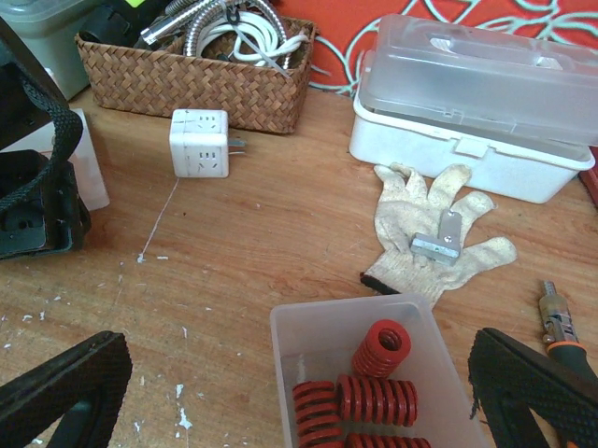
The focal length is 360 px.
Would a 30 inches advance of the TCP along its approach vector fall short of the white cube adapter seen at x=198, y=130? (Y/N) N
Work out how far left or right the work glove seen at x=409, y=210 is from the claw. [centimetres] Right: 11.8 centimetres
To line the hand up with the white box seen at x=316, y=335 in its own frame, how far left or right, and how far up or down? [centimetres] Right: 1.2 centimetres, down: 12.1 centimetres
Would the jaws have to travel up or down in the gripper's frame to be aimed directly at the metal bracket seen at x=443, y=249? Down
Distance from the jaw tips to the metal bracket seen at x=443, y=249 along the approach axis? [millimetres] 230 millimetres
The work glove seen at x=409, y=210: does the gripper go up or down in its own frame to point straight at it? Down
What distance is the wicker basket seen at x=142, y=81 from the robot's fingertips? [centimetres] 42.1 centimetres
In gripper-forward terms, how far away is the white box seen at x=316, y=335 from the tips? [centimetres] 12.9 centimetres
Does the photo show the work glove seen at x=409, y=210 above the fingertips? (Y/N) Y
